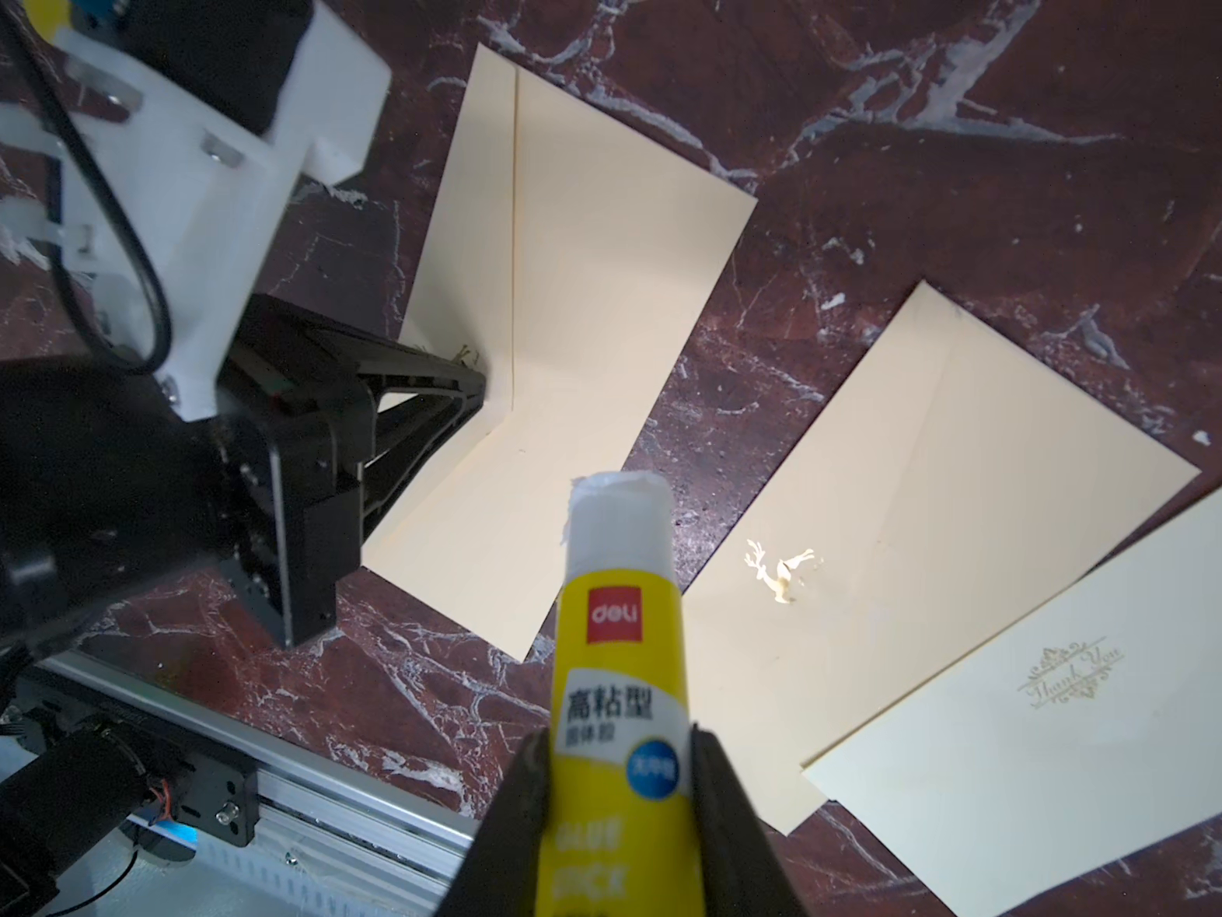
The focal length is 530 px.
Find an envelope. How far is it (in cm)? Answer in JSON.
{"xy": [962, 481], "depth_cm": 19.2}
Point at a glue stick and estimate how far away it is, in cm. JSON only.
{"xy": [620, 847], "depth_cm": 7.0}
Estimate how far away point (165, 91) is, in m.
0.099
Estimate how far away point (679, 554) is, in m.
0.228
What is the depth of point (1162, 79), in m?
0.149
